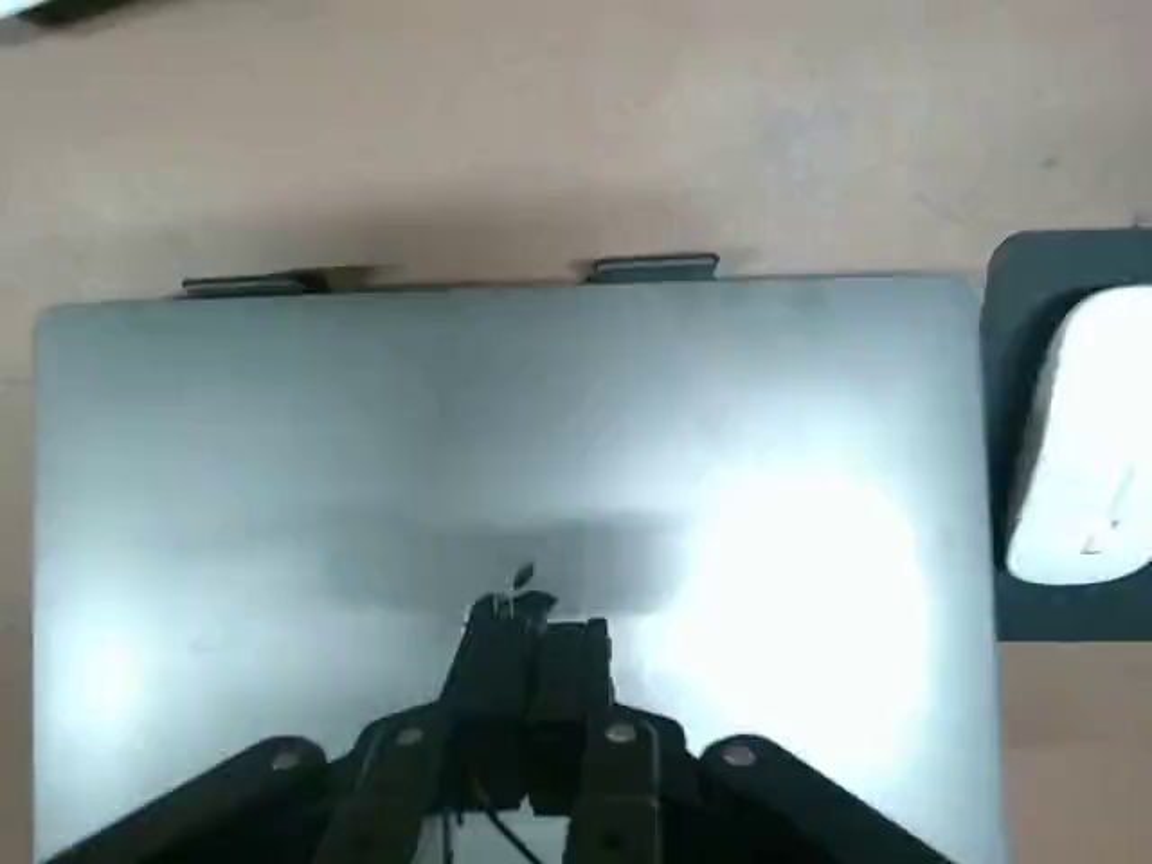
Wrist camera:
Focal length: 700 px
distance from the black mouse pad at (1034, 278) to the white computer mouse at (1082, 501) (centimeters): 8
